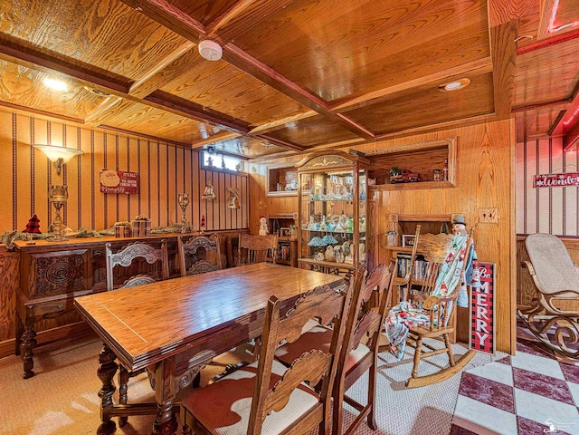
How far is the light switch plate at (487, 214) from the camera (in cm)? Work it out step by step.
Edge pixels: (477, 215), (497, 215)
True size ≈ 20.3 cm
Apparent size = 497 − 477 = 20 px
Focal length ≈ 270 px
Depth = focal length × true size ÷ apparent size = 270 × 20.3 ÷ 20 = 274.1 cm
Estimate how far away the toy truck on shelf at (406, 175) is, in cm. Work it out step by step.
Edge pixels: (389, 175), (419, 175)
True size ≈ 36.9 cm
Apparent size = 419 − 389 = 30 px
Depth = focal length × true size ÷ apparent size = 270 × 36.9 ÷ 30 = 332.1 cm
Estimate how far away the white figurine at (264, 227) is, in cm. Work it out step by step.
Edge pixels: (263, 215), (263, 236)
True size ≈ 33.1 cm
Apparent size = 236 − 215 = 21 px
Depth = focal length × true size ÷ apparent size = 270 × 33.1 ÷ 21 = 425.6 cm
